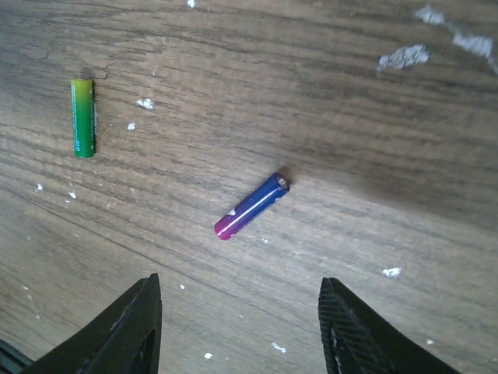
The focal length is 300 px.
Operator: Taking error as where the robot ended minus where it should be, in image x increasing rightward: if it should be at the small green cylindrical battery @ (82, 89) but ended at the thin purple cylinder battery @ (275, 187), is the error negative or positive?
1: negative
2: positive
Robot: 2
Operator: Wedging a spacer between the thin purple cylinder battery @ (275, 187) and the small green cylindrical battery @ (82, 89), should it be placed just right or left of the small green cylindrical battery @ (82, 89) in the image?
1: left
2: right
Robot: 2
